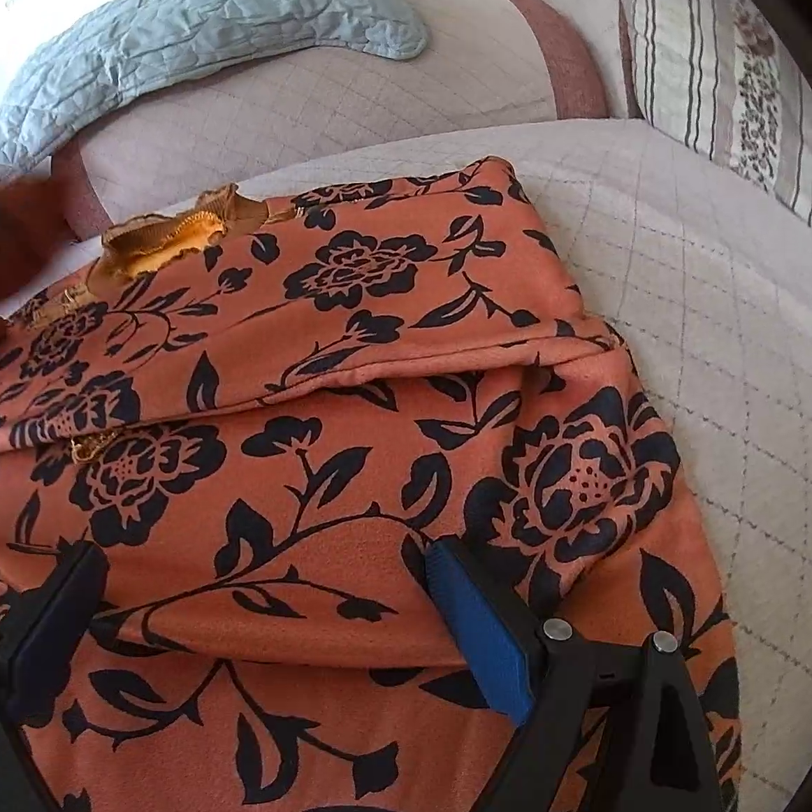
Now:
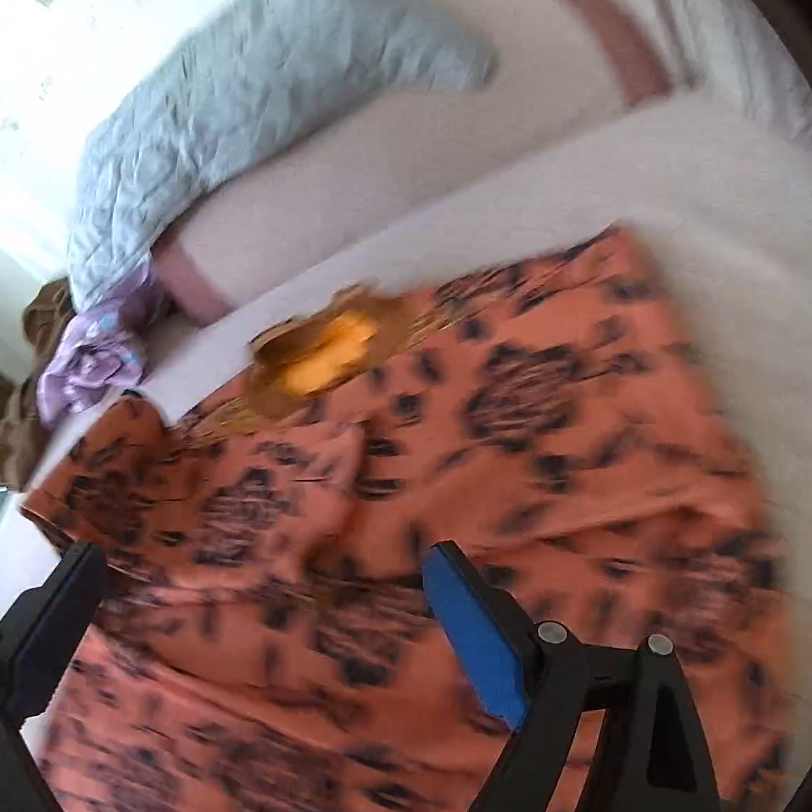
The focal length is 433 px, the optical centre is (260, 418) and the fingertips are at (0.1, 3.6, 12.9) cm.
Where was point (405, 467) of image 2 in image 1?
[212, 324]
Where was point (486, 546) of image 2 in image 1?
[273, 387]
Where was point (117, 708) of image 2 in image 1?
out of view
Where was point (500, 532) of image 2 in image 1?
[294, 374]
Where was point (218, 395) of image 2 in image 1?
[61, 283]
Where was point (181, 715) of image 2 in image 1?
out of view
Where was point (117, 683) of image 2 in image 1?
out of view
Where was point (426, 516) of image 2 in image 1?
[216, 360]
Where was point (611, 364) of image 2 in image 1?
[459, 249]
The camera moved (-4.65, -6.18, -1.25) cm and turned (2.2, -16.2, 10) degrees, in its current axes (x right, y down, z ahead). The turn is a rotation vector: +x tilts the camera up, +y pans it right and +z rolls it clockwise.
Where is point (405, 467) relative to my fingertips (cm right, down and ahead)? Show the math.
Match in image 1: (212, 324)
Lens distortion: small
With the camera's turn undone = (212, 324) rotated by (-2.2, 16.2, -10) degrees = (320, 340)
Disparity in y = 340 - 467 = -127 px
Pixels from centre = 340 - 418 = -78 px
Depth = (focal length * move down - pixels from centre * move ahead) / disparity = (433 * (-6.18) - (-78) * (-1.25)) / (-127) = (-2675.94 - 97.5) / (-127) = -2773.44 / (-127) = 21.8 cm
Right of the camera ~ 7.7 cm
Down from the camera ~ 2.6 cm
Offset = (right, down, depth) - fingertips = (7.7, 2.6, 21.8) - (0.1, 3.6, 12.9) = (7.6, -1.0, 8.9) cm
Between the fingers? no
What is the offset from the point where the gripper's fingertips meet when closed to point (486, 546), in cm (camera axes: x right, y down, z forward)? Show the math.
Match in image 1: (273, 387)
Lens distortion: too large to triangulate
Depth ~ 15.3 cm
Right of the camera ~ 9.2 cm
Down from the camera ~ 5.2 cm
Offset = (right, down, depth) - fingertips = (9.2, 5.2, 15.3) - (0.1, 3.6, 12.9) = (9.1, 1.6, 2.4) cm
Between the fingers? no
